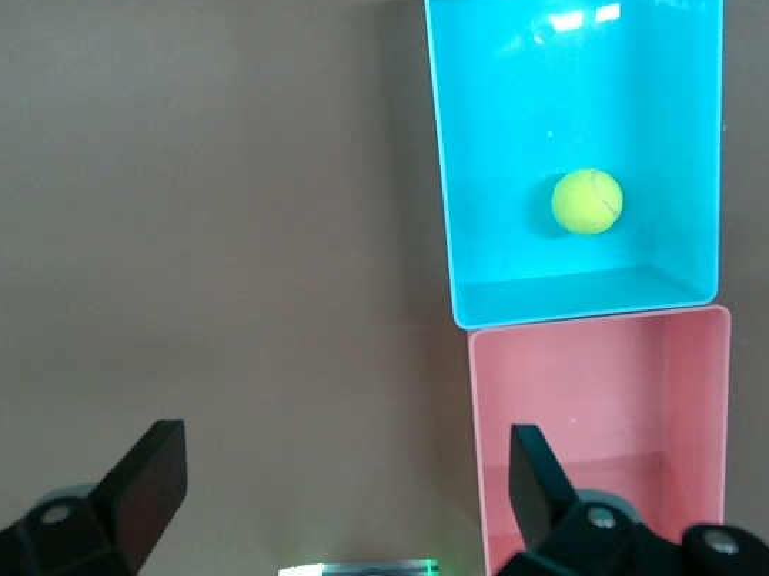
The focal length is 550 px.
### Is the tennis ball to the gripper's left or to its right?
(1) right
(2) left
(1)

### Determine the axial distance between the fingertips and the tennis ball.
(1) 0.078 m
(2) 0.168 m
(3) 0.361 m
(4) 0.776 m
(3)

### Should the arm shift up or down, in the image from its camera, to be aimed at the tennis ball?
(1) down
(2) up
(2)

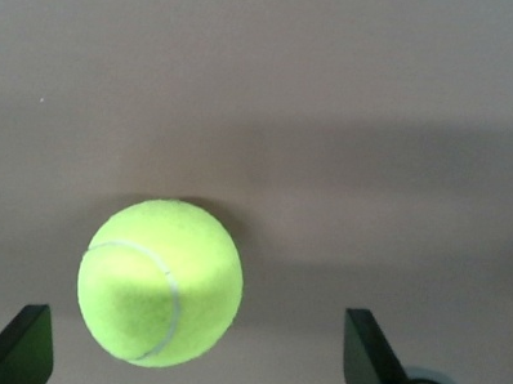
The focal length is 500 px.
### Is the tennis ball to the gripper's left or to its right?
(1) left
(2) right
(1)

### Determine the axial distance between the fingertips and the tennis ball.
0.010 m.

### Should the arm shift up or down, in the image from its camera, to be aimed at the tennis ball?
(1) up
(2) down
(1)

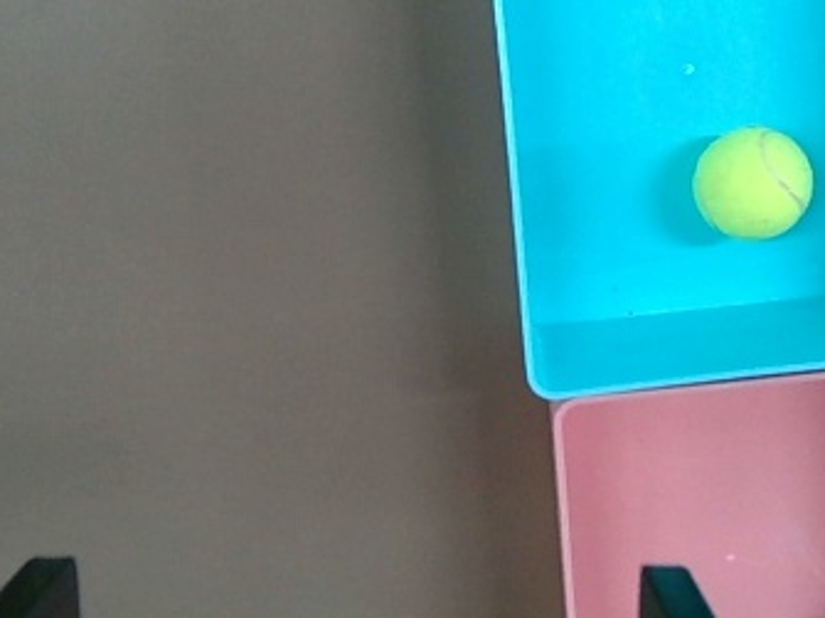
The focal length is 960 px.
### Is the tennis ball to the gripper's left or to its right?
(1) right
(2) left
(1)

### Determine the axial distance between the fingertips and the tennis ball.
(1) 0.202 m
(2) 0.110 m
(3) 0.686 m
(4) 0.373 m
(4)

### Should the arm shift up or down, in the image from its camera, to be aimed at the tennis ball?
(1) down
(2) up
(2)

